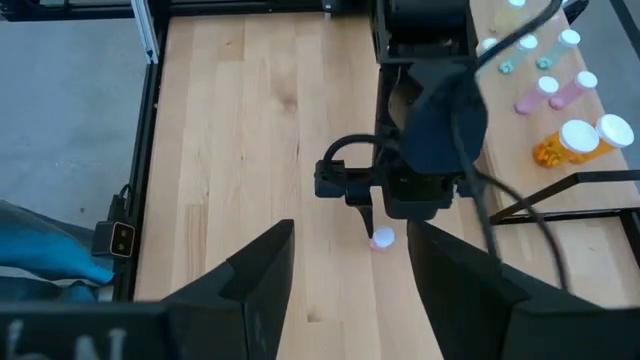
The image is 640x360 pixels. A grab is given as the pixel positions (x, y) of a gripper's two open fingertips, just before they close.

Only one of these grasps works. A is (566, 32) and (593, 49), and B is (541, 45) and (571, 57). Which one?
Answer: B

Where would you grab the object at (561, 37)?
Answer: [[543, 42], [570, 60]]

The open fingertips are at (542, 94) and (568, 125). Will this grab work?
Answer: No

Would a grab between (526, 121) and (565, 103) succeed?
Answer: No

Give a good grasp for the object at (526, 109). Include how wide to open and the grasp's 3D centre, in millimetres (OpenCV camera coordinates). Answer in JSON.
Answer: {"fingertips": [[521, 86], [548, 108]], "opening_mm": 48, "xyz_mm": [314, -118, 466]}

